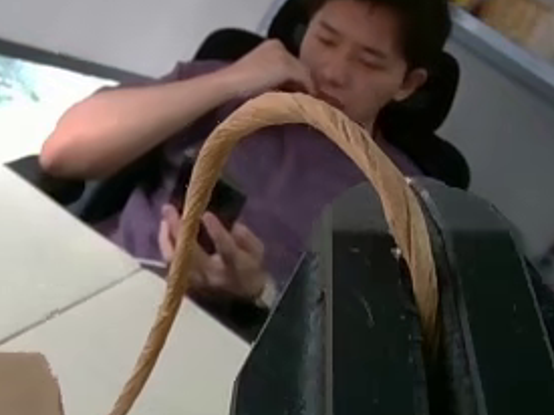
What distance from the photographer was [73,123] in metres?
1.03

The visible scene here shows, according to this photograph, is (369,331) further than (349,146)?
No

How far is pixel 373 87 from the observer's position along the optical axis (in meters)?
1.05

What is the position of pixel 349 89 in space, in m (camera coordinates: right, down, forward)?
(0.097, -0.158, 1.047)

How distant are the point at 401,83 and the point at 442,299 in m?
1.03

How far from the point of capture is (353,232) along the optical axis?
0.07 m

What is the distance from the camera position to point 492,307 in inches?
2.65

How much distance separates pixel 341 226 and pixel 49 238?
583 millimetres

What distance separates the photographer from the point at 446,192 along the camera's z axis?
8.1cm

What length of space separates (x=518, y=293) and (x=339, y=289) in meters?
0.02

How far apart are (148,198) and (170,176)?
0.05 metres

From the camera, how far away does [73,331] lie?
0.53 m

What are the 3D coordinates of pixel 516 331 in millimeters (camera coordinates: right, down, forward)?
(20, 10, 66)

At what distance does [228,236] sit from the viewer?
861mm

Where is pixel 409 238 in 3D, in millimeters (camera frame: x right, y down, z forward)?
(12, 3, 73)

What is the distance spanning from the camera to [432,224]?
0.08 m

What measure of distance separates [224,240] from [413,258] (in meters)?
0.79

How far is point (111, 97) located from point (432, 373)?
1016mm

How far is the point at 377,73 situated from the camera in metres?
1.05
